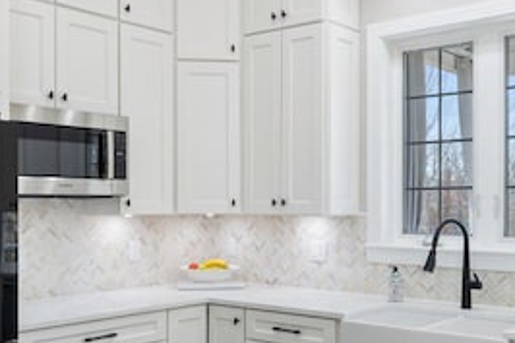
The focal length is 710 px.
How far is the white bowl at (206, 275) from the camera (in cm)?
408.2
